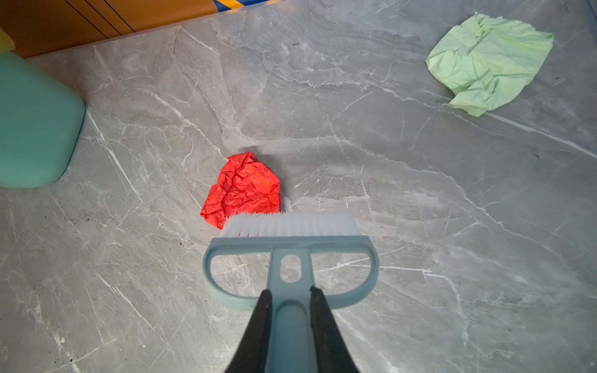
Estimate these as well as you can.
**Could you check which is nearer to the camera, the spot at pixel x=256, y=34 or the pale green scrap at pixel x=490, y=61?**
That's the pale green scrap at pixel x=490, y=61.

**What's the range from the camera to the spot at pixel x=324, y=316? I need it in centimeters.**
Estimated at 6.7 centimeters.

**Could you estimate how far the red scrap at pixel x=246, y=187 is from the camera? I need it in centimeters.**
Depth: 28.1 centimeters.

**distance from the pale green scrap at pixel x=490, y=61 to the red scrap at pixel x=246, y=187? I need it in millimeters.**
Approximately 331 millimeters.

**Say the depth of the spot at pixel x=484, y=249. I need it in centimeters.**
Its depth is about 22.1 centimeters.

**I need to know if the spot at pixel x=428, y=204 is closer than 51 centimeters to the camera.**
yes

